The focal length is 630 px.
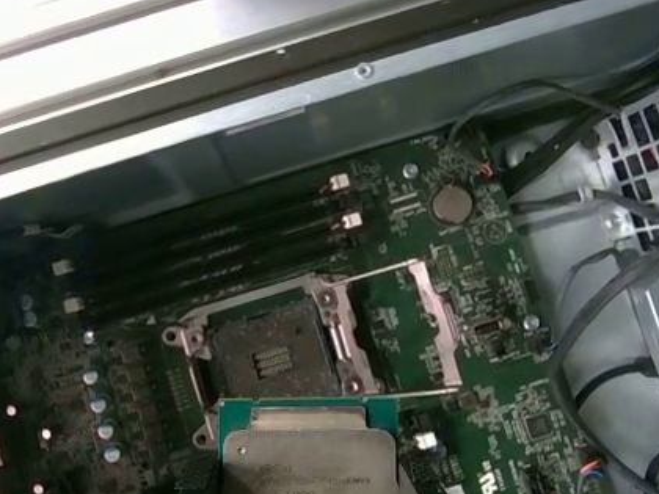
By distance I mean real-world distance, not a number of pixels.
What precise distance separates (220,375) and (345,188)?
116mm

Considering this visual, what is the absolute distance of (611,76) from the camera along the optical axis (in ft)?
1.116

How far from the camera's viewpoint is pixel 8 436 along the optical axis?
0.299 meters

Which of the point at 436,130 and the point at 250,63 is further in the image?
the point at 436,130

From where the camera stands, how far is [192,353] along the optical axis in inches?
12.45

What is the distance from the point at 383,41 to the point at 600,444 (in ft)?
0.795

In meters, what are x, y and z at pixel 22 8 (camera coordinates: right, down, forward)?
(-0.180, -0.141, 0.349)

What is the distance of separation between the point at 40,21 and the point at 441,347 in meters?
0.293

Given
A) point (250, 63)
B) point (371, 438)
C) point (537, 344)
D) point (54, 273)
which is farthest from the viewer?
point (537, 344)

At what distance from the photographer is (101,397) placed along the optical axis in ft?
1.009

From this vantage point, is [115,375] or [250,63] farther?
[115,375]

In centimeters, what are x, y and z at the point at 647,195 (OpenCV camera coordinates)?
(16.0, -2.6, 32.9)

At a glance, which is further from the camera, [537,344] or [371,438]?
[537,344]

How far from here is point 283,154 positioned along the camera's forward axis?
28.9cm

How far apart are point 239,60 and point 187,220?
0.157 m

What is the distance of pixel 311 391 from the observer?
320 mm

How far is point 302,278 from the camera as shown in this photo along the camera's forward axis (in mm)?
327

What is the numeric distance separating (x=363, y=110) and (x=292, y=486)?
15.6 centimetres

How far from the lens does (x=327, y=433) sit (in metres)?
0.155

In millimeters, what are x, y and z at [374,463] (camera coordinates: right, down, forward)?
(11, 53, 155)

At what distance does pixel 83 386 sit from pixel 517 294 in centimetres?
23.2

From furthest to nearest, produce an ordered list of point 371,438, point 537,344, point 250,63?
point 537,344
point 250,63
point 371,438

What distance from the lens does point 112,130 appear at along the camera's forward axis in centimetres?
17.8
